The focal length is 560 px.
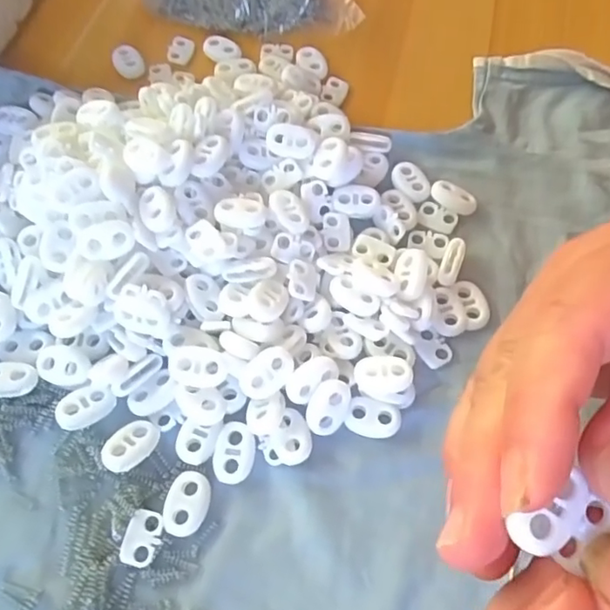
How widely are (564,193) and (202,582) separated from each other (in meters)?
0.23

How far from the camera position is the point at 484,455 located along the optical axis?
0.13 m

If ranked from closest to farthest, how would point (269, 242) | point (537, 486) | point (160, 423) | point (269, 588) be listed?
point (537, 486)
point (269, 588)
point (160, 423)
point (269, 242)

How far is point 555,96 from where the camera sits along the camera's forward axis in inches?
11.60

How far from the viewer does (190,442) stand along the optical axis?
212 millimetres

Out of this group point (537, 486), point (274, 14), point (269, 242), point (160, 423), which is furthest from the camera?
point (274, 14)

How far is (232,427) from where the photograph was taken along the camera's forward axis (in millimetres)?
214

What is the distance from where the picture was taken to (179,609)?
190 mm

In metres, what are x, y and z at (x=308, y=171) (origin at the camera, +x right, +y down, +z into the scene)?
(0.001, -0.061, 0.255)

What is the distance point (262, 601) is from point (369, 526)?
45mm

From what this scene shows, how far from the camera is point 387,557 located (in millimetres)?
199

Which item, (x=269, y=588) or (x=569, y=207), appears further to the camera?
(x=569, y=207)

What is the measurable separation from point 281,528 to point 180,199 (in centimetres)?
13.7

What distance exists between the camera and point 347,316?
231 mm

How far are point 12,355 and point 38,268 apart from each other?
0.121 feet

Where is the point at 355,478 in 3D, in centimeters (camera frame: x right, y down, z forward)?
(1.9, 6.5, 21.0)

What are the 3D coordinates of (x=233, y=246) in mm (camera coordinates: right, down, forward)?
(-29, -24, 231)

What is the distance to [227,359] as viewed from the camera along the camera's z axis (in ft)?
0.71

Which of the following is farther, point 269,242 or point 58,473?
point 269,242

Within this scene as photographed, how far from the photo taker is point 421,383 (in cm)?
22.6

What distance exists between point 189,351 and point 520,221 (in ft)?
0.53

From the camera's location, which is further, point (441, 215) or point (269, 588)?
point (441, 215)

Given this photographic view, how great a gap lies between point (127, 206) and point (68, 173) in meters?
0.03
